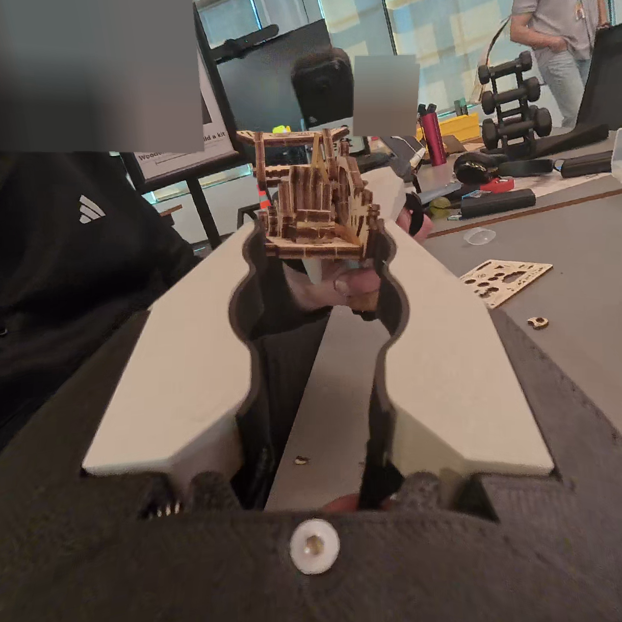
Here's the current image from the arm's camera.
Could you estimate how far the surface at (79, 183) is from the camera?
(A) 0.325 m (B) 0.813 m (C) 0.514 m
A
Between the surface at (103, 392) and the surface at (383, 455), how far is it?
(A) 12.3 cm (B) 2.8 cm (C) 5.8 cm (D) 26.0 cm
D
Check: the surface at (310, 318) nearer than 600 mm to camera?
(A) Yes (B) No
A
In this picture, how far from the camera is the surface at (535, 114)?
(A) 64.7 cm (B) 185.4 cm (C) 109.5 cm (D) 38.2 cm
C
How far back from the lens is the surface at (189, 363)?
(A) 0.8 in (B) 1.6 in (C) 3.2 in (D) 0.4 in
C
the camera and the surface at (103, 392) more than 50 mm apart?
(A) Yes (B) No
A
